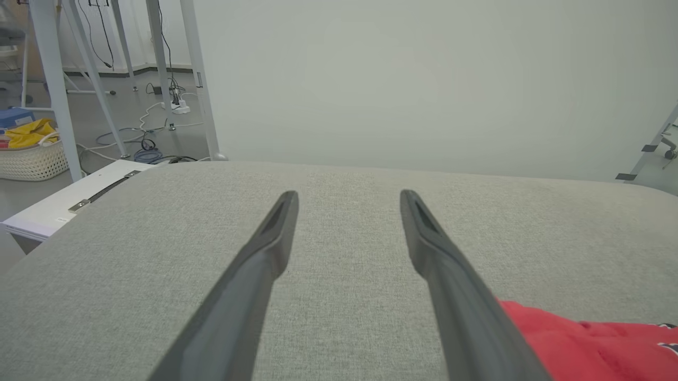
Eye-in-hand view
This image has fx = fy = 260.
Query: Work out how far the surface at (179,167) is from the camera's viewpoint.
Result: 449mm
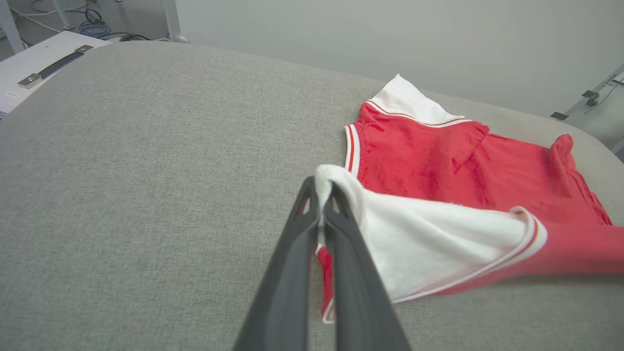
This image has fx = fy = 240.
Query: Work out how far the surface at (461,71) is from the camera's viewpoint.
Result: 640mm
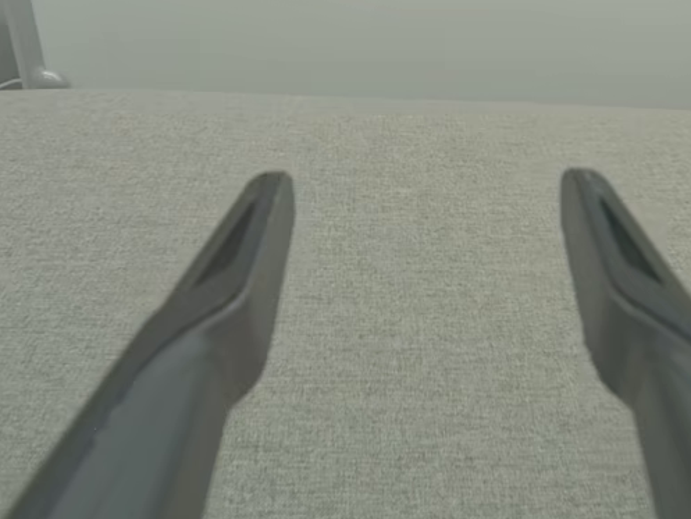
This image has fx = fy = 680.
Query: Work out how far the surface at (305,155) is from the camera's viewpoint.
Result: 386mm
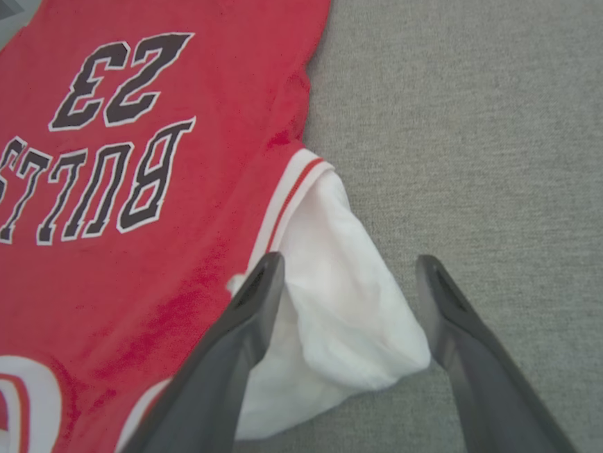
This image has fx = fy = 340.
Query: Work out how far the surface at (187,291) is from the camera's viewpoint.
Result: 158mm
